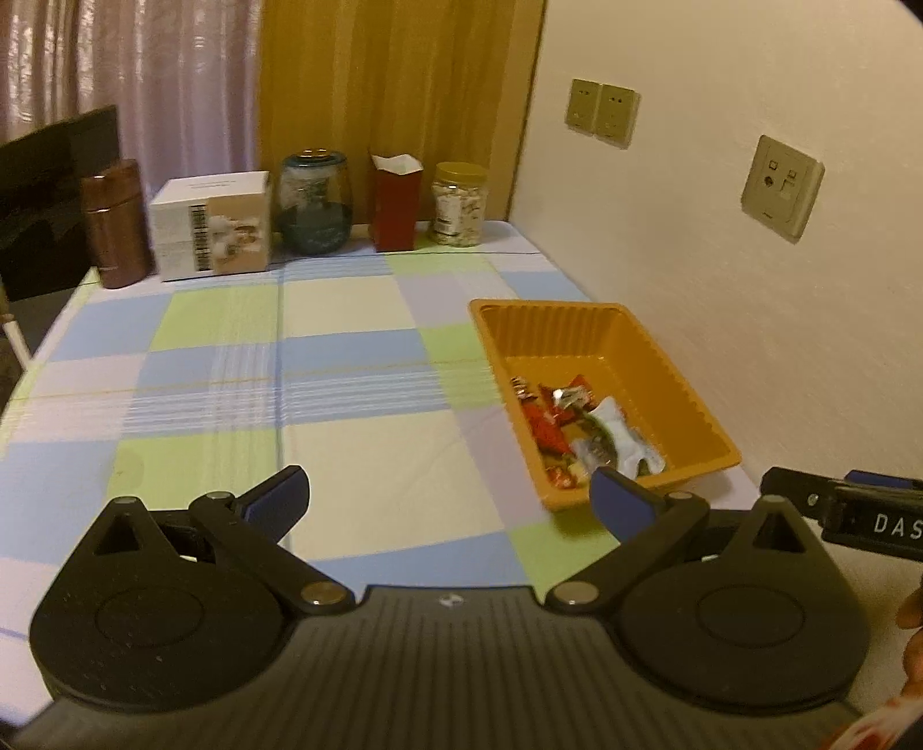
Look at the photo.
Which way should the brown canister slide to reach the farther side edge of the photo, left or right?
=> right
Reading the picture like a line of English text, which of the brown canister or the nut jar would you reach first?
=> the brown canister
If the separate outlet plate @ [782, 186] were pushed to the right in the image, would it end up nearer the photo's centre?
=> no
